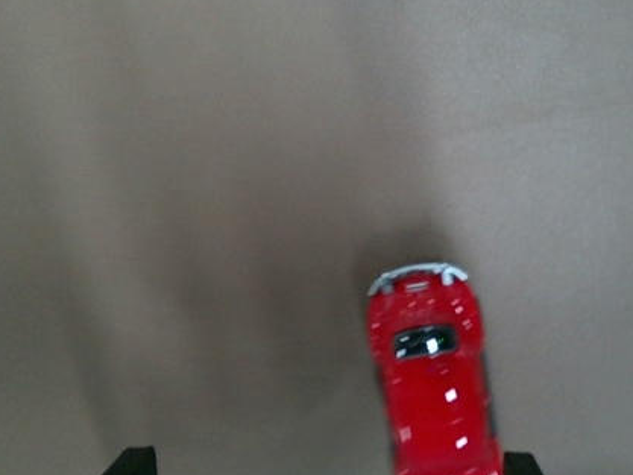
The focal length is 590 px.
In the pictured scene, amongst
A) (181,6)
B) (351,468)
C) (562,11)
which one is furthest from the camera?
(351,468)

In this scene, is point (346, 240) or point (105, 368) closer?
point (346, 240)

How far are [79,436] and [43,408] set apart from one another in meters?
0.02

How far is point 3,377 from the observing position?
279 mm

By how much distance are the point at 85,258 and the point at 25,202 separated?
34 millimetres

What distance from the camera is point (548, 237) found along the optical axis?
0.23 meters

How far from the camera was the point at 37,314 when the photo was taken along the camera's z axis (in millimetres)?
271

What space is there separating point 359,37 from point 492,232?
0.305 feet

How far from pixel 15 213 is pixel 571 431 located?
25.6 cm

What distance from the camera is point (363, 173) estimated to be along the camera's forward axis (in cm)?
23.6

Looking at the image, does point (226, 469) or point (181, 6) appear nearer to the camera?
point (181, 6)

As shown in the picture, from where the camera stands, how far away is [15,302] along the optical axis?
10.69 inches

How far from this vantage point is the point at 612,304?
228mm

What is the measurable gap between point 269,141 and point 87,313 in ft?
0.37

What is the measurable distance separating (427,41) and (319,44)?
0.04 meters

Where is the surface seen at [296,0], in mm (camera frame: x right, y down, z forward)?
(-7, -91, 229)

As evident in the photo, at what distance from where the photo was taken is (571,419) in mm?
239

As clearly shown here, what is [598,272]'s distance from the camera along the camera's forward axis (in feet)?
0.74

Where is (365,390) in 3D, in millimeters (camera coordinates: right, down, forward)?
(21, 66, 252)

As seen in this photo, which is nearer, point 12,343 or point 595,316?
point 595,316

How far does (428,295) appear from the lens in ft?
0.71

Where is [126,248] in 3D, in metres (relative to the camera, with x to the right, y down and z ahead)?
(-0.080, 0.005, 0.258)

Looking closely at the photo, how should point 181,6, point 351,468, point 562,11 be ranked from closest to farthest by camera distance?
point 562,11 → point 181,6 → point 351,468
